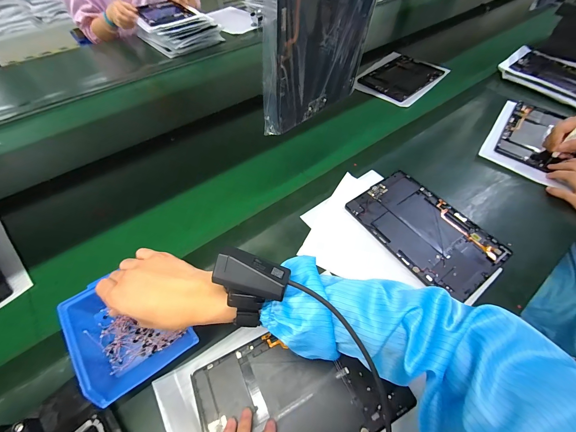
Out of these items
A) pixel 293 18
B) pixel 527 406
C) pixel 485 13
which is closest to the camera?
pixel 527 406

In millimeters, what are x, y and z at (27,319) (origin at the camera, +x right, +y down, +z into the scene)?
(-385, 153, 389)

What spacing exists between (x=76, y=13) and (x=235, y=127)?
0.900 metres

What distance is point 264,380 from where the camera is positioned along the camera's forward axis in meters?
0.332

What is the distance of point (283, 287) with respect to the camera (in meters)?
0.233

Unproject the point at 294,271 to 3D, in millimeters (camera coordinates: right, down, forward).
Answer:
(6, 58, 276)

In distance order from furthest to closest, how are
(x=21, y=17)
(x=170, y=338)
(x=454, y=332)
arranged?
1. (x=21, y=17)
2. (x=170, y=338)
3. (x=454, y=332)

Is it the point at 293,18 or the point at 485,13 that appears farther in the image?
the point at 485,13

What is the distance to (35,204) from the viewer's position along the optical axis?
1.667 feet

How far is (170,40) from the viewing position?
855 millimetres

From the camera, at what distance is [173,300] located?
26.3 cm

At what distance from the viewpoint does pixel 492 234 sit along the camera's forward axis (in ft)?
1.471

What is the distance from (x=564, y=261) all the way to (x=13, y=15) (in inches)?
102.33

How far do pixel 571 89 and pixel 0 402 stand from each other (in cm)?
126.5

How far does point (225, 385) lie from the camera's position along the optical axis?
0.331 meters

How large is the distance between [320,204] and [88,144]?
692 mm

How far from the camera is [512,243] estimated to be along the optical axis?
0.430 meters

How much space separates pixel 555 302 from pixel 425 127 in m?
0.476

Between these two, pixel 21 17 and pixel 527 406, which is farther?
pixel 21 17

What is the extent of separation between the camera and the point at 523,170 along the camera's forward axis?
555 mm

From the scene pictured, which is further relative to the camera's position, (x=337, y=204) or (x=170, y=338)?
(x=337, y=204)

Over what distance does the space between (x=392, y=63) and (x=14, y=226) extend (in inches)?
40.97

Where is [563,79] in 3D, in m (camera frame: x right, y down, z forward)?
(0.743, -0.369, 0.709)
